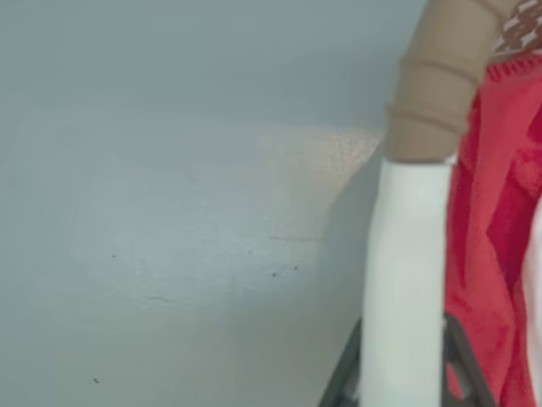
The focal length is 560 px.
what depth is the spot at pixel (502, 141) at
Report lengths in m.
about 0.124 m

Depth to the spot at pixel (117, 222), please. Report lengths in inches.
about 8.8 in

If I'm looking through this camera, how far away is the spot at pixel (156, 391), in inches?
about 8.6 in

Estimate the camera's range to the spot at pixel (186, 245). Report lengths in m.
about 0.223 m

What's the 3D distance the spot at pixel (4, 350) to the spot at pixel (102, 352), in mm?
about 33 mm

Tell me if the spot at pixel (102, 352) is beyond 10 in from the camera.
no

